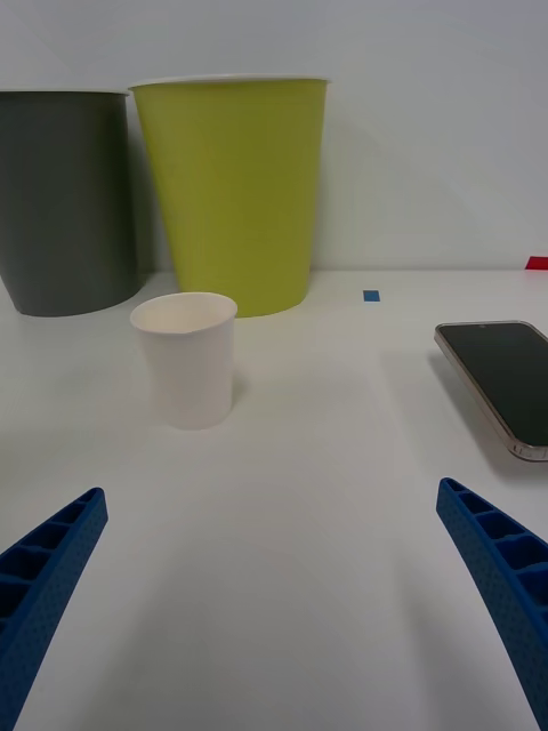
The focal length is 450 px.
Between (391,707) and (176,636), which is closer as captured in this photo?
(391,707)

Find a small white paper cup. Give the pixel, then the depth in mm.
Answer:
(188, 360), 288 mm

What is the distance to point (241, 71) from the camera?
0.520m

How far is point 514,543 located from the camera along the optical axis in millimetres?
111

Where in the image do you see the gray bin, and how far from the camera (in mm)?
(63, 206), 464 mm

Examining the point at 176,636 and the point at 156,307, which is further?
the point at 156,307

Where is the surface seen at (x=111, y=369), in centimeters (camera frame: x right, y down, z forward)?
(-14.7, 0.3, 40.7)

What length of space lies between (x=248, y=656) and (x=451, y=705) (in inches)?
3.15

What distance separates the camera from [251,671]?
18.1cm

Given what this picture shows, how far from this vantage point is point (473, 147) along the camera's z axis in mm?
546

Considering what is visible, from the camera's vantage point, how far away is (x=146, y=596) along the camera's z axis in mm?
211

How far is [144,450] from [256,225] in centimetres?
25.9

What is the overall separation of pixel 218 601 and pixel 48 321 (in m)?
0.418

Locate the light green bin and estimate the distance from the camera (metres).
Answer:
(233, 195), 0.433 metres

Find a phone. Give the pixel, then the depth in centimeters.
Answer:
(501, 377), 30.1 centimeters

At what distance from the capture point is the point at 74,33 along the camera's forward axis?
0.522 metres

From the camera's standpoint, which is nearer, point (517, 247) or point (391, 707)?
point (391, 707)

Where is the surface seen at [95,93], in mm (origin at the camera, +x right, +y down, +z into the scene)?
(-173, -267, 433)

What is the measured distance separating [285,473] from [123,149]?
41.9 centimetres

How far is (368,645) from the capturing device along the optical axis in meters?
0.188

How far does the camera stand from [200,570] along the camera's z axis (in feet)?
0.729
